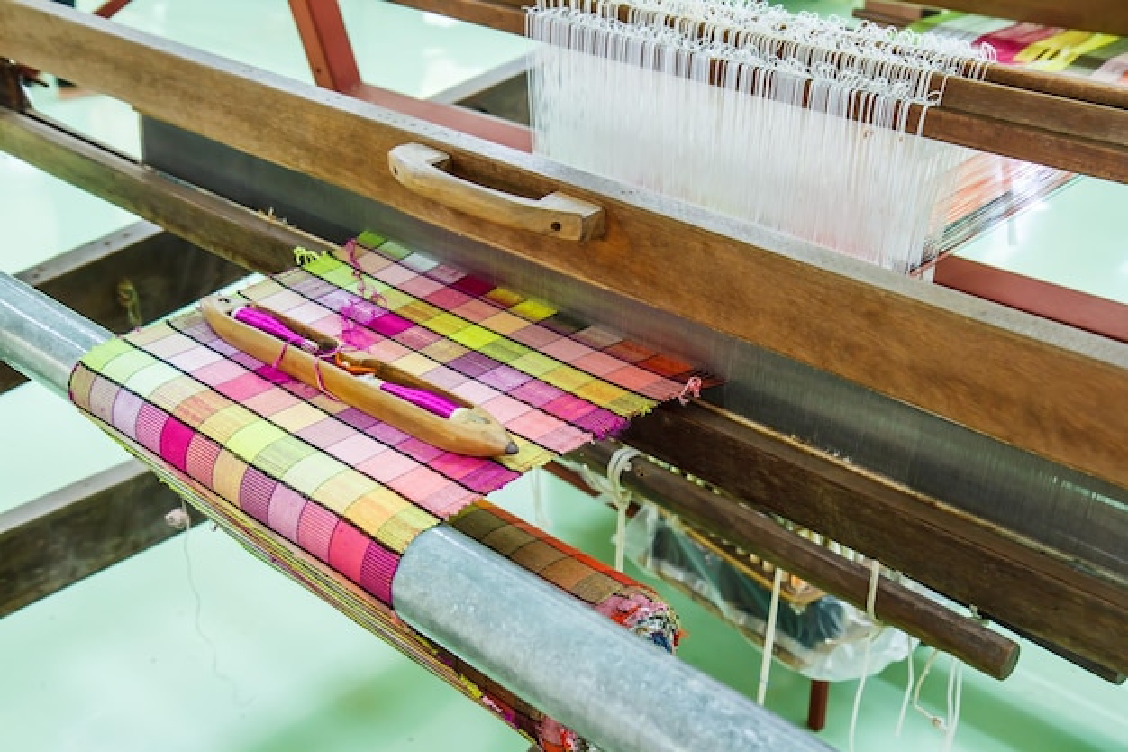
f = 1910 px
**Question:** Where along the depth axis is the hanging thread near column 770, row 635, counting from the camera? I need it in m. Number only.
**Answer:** 2.05

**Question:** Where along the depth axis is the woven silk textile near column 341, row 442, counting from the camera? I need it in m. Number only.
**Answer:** 1.69

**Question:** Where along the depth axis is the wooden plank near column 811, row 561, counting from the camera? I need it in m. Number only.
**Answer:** 1.94

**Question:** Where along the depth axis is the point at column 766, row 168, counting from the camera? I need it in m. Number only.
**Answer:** 1.87

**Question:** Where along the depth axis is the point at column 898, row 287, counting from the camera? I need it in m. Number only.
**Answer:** 1.55

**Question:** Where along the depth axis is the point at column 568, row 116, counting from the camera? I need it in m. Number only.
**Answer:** 2.03

